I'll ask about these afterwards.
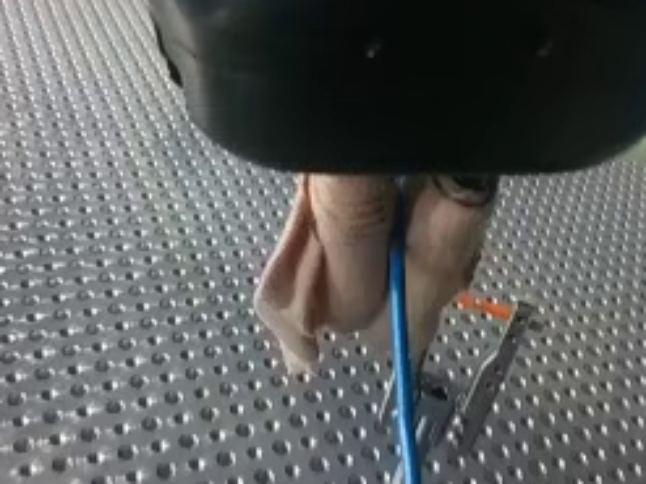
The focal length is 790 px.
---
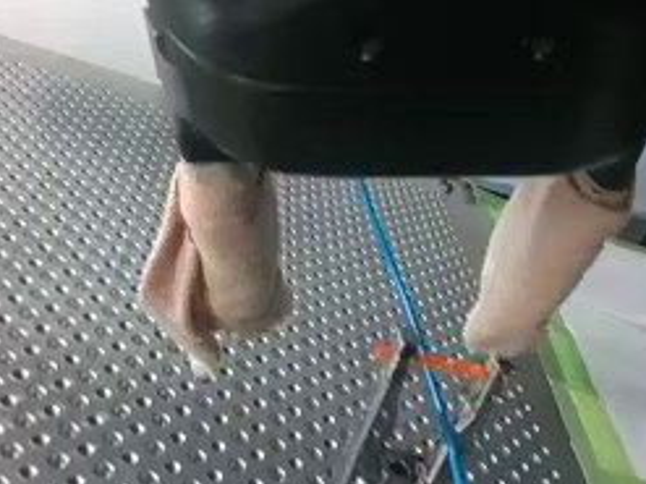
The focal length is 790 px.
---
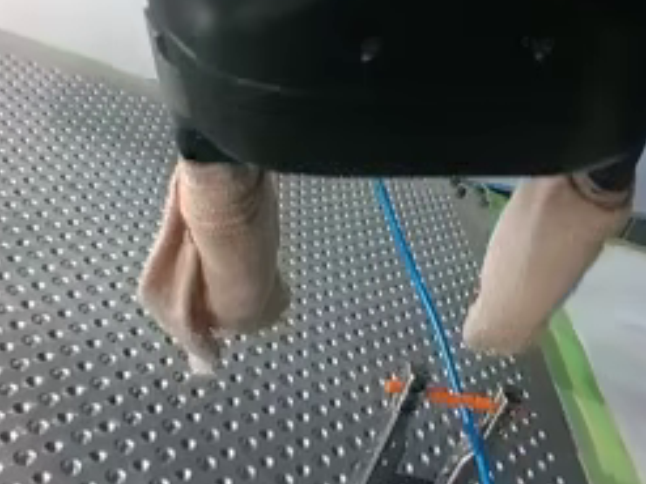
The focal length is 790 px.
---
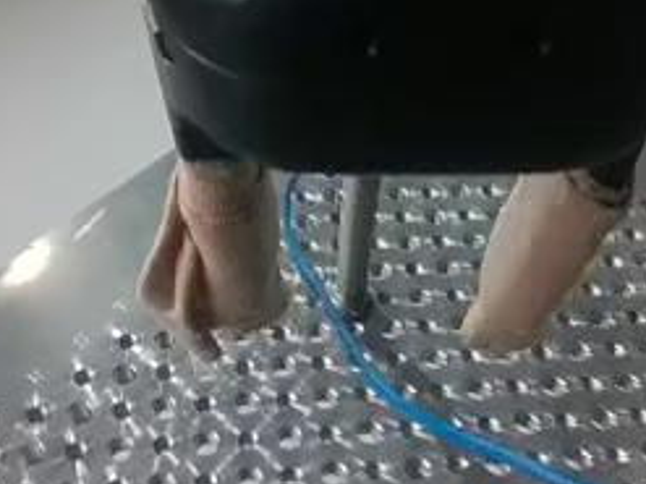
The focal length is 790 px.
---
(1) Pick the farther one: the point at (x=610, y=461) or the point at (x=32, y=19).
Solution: point at (x=32, y=19)
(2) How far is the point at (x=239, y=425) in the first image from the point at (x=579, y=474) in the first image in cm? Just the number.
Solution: 17.8
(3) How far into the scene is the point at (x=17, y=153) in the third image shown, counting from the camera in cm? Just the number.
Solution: 59.3
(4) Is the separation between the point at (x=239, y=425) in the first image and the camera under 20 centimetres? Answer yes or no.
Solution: No
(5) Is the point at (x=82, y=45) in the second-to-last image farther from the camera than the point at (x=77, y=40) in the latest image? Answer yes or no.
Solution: Yes
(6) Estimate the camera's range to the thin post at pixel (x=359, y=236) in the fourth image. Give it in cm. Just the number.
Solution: 27.8
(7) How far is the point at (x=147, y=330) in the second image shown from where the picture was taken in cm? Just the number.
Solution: 45.4
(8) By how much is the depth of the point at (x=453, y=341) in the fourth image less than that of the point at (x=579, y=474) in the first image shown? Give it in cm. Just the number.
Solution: 10.6
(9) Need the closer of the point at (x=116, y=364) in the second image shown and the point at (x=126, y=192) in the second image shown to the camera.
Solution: point at (x=116, y=364) in the second image shown
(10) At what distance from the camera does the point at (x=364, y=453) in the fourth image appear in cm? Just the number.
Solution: 27.3
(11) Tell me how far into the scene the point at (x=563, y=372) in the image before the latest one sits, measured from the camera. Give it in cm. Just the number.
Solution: 58.3
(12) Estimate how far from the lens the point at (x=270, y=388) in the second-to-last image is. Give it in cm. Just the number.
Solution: 45.6
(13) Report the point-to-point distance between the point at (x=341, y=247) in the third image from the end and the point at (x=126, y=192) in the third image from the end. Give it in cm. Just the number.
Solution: 17.1
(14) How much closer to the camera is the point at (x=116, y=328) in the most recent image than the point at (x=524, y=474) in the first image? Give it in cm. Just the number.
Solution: 10.1
